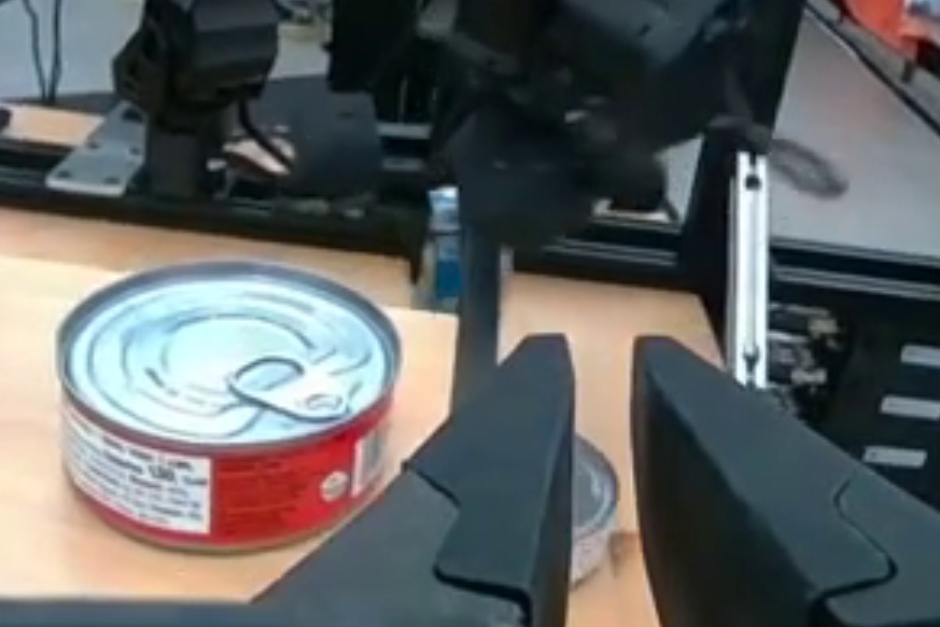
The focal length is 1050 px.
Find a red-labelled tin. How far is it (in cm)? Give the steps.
Location: (224, 360)
Edges: (66, 405), (389, 405)
Span in the image = 389 - 66 = 323 px
Real span ≈ 7.7 cm
Distance = focal length · real span / span in the image = 1050 · 7.7 / 323 = 25.0 cm
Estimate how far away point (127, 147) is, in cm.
78.3
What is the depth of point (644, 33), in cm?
41.2
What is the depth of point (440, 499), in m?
0.070
